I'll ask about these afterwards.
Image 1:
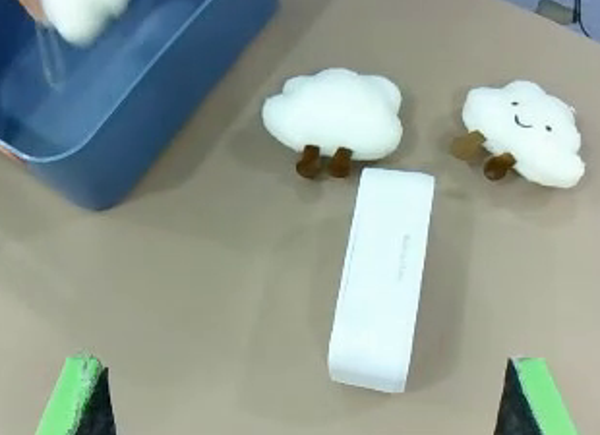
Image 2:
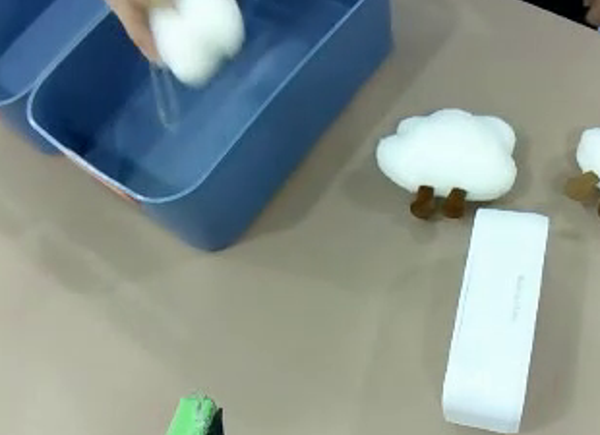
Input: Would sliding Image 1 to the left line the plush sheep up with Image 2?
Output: No
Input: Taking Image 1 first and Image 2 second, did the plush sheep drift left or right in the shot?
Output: Right
